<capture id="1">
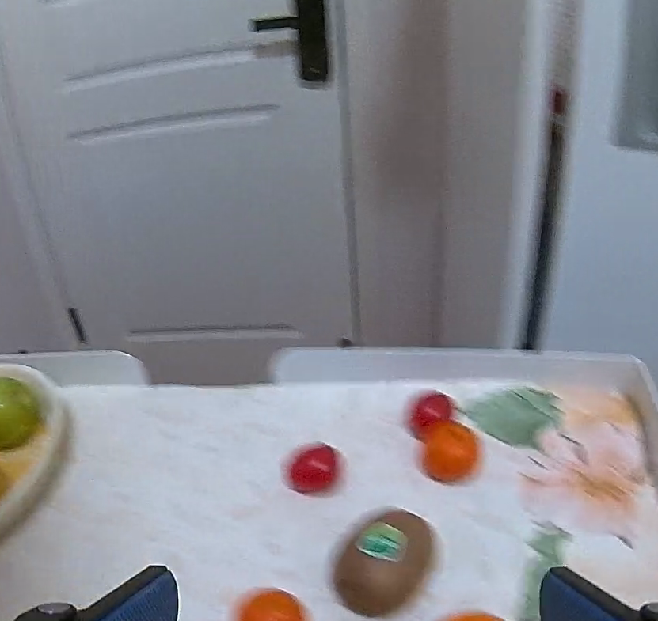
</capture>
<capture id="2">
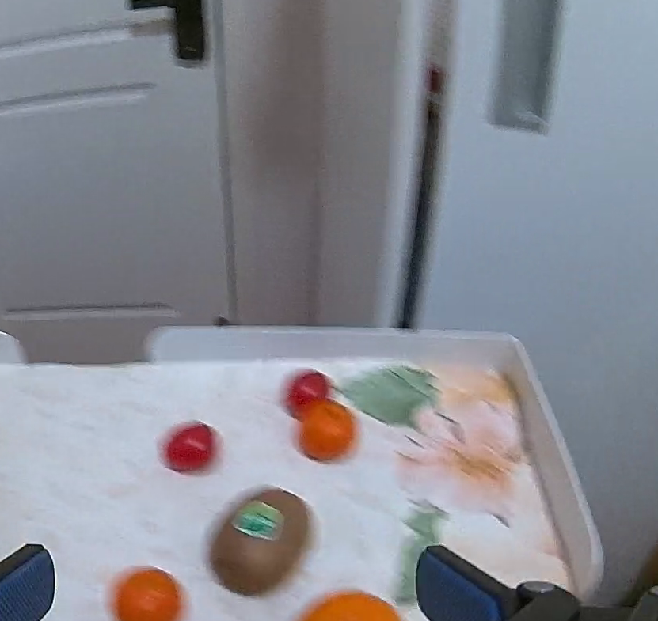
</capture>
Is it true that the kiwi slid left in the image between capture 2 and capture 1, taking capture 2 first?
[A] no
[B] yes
A
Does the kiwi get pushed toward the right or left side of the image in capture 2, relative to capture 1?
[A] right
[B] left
B
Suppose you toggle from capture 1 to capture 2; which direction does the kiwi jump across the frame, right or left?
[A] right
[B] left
B
